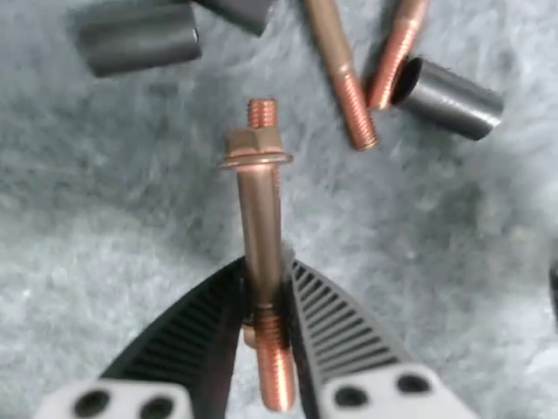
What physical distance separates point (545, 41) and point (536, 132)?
34 mm

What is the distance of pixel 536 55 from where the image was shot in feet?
0.491

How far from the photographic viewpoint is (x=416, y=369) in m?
0.077

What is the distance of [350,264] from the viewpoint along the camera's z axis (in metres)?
0.157

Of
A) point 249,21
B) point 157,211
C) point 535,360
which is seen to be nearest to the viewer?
point 249,21

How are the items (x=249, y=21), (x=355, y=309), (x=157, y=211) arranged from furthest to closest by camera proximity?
(x=157, y=211)
(x=249, y=21)
(x=355, y=309)

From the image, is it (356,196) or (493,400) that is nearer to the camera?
(356,196)

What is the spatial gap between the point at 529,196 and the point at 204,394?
5.83 inches

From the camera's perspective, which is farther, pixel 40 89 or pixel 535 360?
pixel 535 360

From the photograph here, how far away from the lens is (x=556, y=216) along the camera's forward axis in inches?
6.40

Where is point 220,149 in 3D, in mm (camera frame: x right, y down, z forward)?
(-22, -22, 144)

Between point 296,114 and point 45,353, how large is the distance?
0.430 feet

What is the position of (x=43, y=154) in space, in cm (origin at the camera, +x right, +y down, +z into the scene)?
(-8.3, -1.9, 13.9)

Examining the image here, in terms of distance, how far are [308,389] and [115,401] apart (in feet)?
0.125

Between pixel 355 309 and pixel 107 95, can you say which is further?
pixel 107 95

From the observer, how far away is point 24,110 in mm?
135

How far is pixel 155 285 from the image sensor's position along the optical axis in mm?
151

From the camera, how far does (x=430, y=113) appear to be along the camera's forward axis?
0.453 feet

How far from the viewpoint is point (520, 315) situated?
16.9cm

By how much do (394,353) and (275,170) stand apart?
5.3 cm

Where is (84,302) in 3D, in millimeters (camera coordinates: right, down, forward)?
(-73, 35, 149)

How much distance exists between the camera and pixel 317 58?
14.2 centimetres
